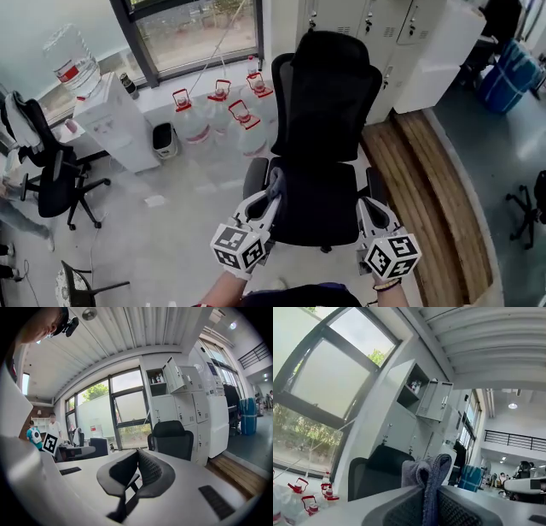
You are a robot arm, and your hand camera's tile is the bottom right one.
Q: Which is closer to the camera if you compare the cloth seen at (431, 509) and pixel (339, 394)?
A: cloth seen at (431, 509)
Q: What depth does the camera see pixel (373, 445) at, in millimetres? Number only.
A: 751
Q: Could you estimate how far pixel (431, 363) is from the camera, in millimetres? Number only.
A: 1889
Q: Would you say pixel (380, 429) or pixel (487, 365) is farther from the camera?
A: pixel (487, 365)
Q: Hey, which is nearer the camera, pixel (466, 377) or pixel (355, 486)?
A: pixel (355, 486)
